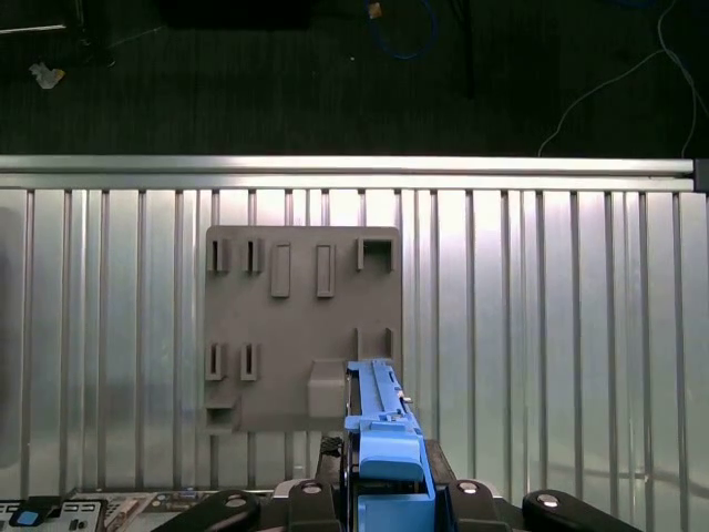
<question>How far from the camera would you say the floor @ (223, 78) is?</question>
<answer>Around 128.9 centimeters</answer>
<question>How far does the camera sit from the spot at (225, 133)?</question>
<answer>Around 128.6 centimeters</answer>
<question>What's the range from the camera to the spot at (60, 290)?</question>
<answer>Around 46.4 centimeters</answer>
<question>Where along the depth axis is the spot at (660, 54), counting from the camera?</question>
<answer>Around 136.3 centimeters</answer>
